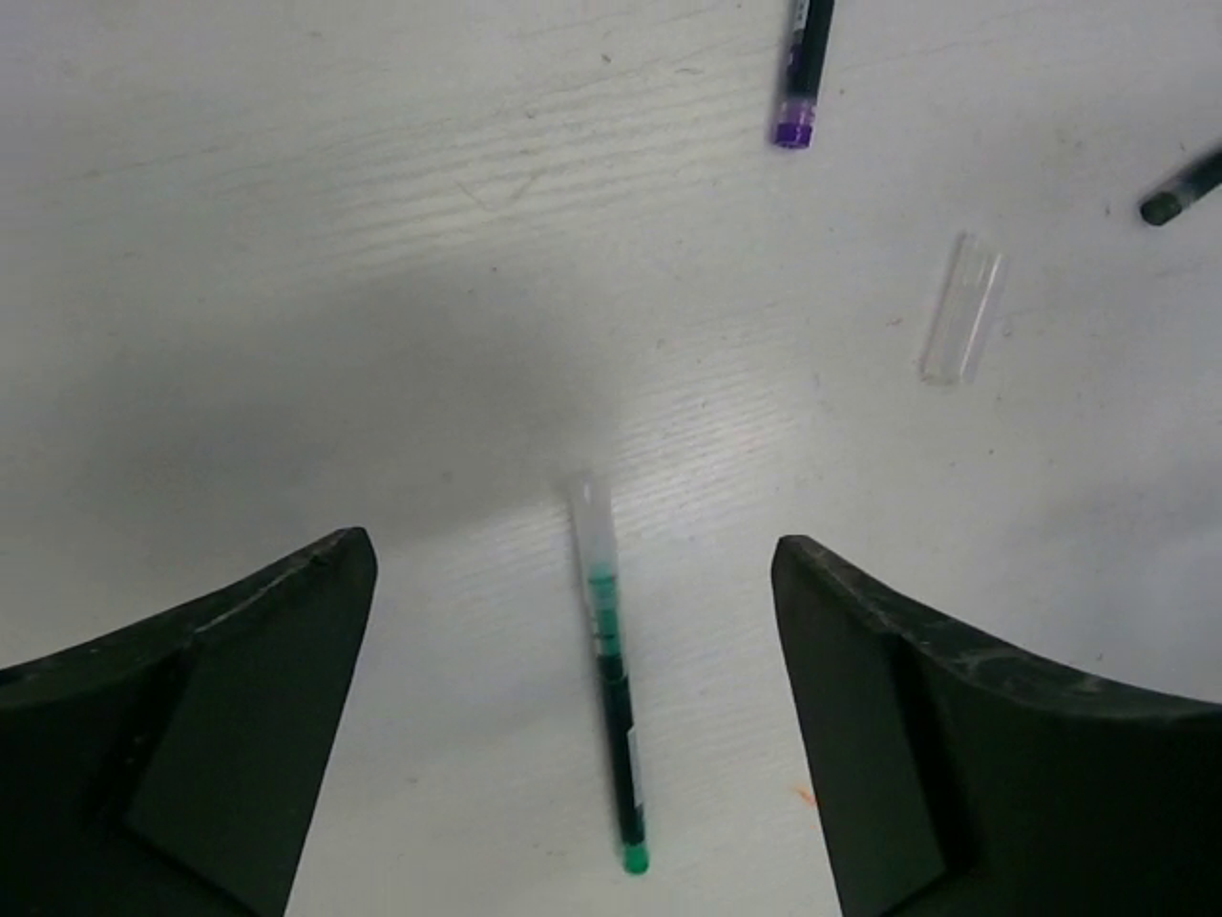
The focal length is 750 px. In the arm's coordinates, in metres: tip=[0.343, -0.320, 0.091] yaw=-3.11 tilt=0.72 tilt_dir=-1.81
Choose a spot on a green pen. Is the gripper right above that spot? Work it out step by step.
Green pen: pixel (592, 505)
Where the gripper would land: (525, 475)
Offset right in the picture ≈ 0.020 m
Offset up in the picture ≈ -0.011 m
Picture right, in the arm's axes = (cos(yaw), sin(yaw)) = (cos(-3.11), sin(-3.11)) = (-1.000, -0.032)
Picture up, in the arm's axes = (-sin(yaw), cos(yaw)) = (0.032, -1.000)
Move = offset right · picture right + offset up · picture up = 0.020 · (-1.000, -0.032) + (-0.011) · (0.032, -1.000) = (-0.020, 0.010) m
New position = tip + move = (0.343, -0.320) + (-0.020, 0.010) = (0.323, -0.310) m
Distance to move = √((-0.020)² + 0.010²) = 0.022 m
Lined up (within 0.02 m)? 0.022 ≥ 0.02, so no
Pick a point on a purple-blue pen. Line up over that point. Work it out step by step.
Purple-blue pen: pixel (799, 106)
Where the gripper would land: (525, 475)
Offset right in the picture ≈ 0.074 m
Offset up in the picture ≈ 0.101 m
Picture right, in the arm's axes = (cos(yaw), sin(yaw)) = (cos(-3.11), sin(-3.11)) = (-1.000, -0.032)
Picture up, in the arm's axes = (-sin(yaw), cos(yaw)) = (0.032, -1.000)
Move = offset right · picture right + offset up · picture up = 0.074 · (-1.000, -0.032) + 0.101 · (0.032, -1.000) = (-0.071, -0.103) m
New position = tip + move = (0.343, -0.320) + (-0.071, -0.103) = (0.272, -0.423) m
Distance to move = √((-0.071)² + (-0.103)²) = 0.125 m
Already lined up (within 0.02 m)? 0.125 ≥ 0.02, so no
